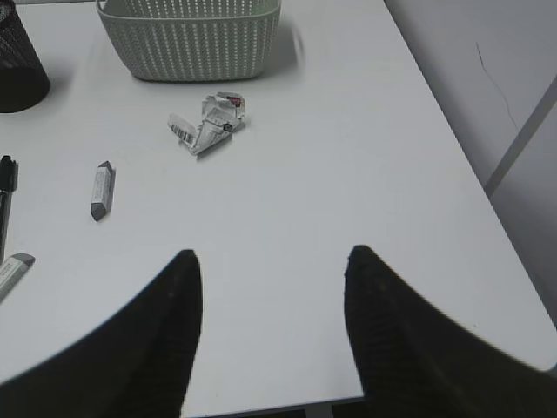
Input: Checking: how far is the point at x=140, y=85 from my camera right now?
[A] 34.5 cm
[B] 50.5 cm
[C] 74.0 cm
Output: [B] 50.5 cm
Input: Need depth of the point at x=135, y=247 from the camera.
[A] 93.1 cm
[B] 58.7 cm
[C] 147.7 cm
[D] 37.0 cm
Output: [D] 37.0 cm
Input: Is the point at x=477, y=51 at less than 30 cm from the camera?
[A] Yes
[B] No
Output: [B] No
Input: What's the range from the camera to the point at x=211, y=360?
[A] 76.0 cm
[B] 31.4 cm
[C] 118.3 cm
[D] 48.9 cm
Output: [B] 31.4 cm
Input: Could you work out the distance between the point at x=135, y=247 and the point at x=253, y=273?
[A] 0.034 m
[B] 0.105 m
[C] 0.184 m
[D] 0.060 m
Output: [B] 0.105 m
